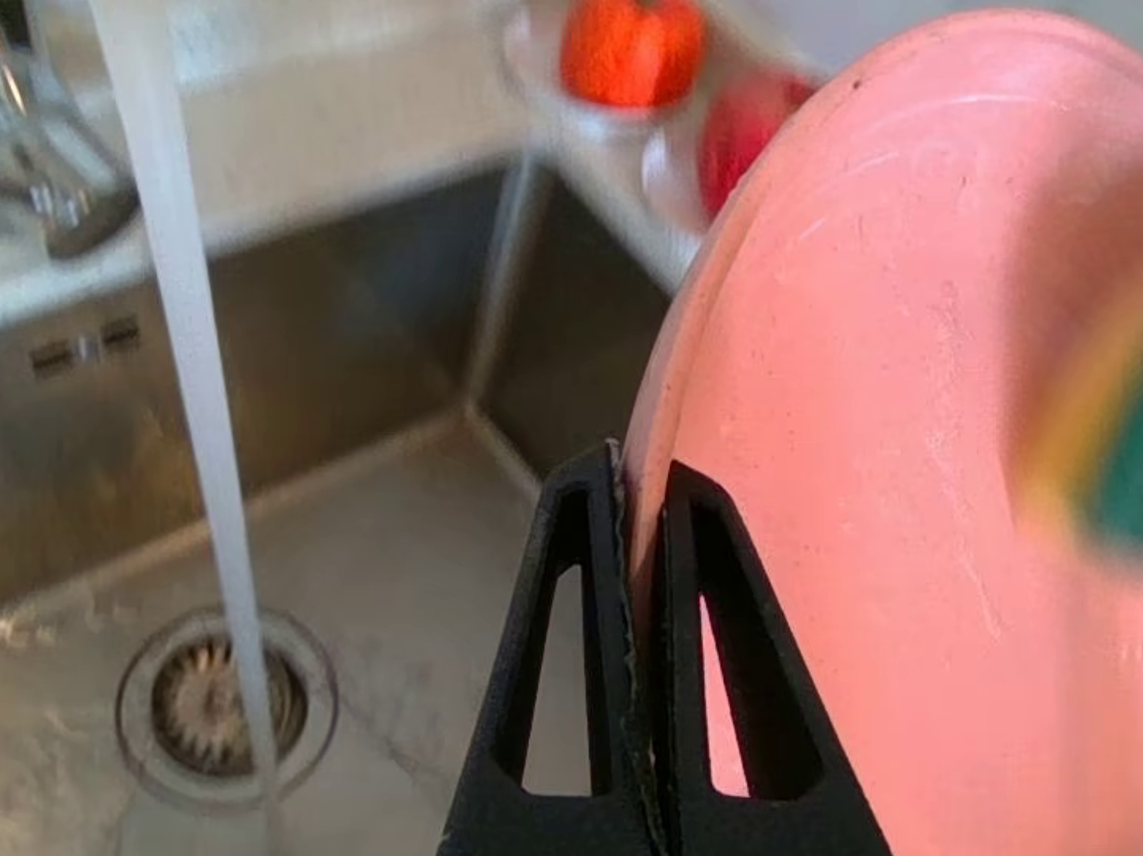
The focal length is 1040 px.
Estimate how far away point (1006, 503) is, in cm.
20.2
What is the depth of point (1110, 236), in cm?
20.3
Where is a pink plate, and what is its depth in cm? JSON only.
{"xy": [1101, 714], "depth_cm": 21.5}
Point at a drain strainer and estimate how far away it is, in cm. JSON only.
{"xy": [179, 714], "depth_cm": 56.4}
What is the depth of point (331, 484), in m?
0.636
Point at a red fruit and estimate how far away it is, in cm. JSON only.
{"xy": [763, 97], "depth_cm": 51.4}
